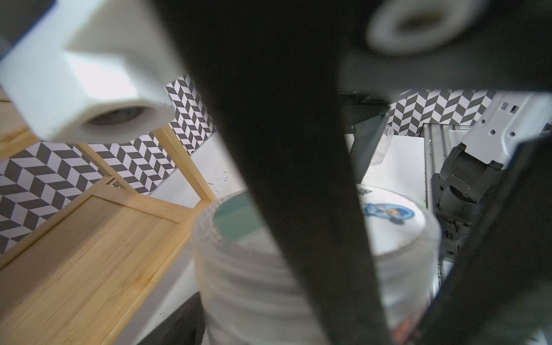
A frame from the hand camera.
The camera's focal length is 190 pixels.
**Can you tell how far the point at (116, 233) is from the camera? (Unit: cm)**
roughly 23.9cm

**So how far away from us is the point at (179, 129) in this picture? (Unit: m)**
roughly 0.658m

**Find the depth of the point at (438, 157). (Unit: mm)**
roughly 461mm

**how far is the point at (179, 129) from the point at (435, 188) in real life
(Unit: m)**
roughly 0.745m

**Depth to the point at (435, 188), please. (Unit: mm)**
roughly 393mm

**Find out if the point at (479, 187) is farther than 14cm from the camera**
yes

